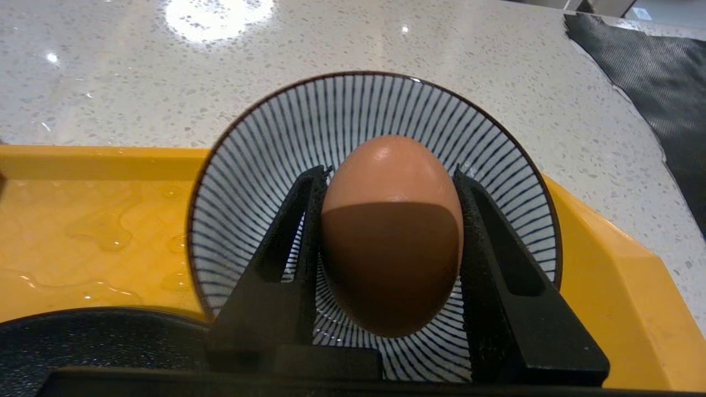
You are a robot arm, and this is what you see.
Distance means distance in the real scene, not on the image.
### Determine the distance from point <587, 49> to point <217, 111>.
Approx. 27.3 cm.

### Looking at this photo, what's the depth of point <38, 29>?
Approx. 20.1 cm.

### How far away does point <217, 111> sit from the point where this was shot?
Approx. 19.1 cm.

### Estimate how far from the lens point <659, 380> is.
Approx. 12.6 cm.

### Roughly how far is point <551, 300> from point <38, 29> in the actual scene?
Approx. 28.1 cm.

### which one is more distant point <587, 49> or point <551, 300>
Point <587, 49>.

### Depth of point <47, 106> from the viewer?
Approx. 17.8 cm.

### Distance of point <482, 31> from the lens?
Approx. 26.1 cm.

